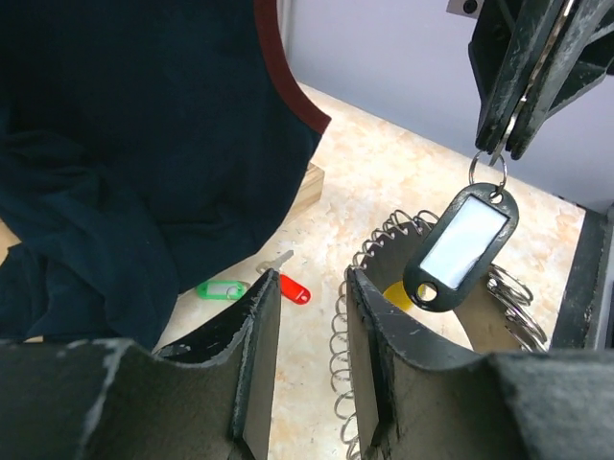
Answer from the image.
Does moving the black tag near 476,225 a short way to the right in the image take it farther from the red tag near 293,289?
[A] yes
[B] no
[A]
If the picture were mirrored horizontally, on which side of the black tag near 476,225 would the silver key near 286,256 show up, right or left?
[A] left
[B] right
[B]
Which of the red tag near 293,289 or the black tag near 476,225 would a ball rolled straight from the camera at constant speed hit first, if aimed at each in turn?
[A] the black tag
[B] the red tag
[A]
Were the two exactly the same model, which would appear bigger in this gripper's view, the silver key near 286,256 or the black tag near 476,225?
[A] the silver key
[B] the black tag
[B]
